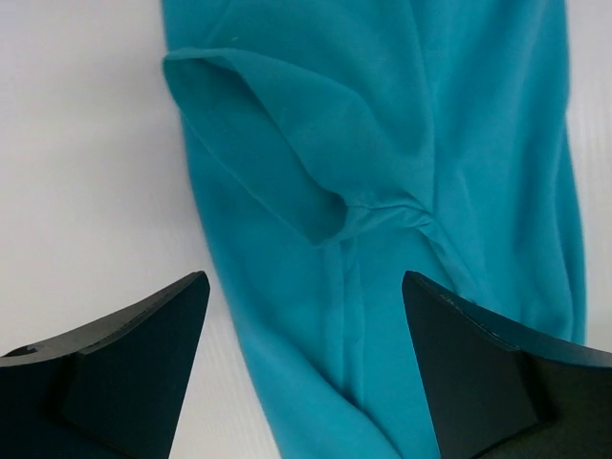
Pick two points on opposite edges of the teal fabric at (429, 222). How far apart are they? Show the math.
Actual span ~ 23.0 cm
Edge pixels: (206, 233), (578, 215)
Apparent span = sqrt((578 - 206)**2 + (233 - 215)**2) = 372 px
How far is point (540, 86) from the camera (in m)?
0.207
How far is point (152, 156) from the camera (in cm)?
22.2
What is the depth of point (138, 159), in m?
0.222
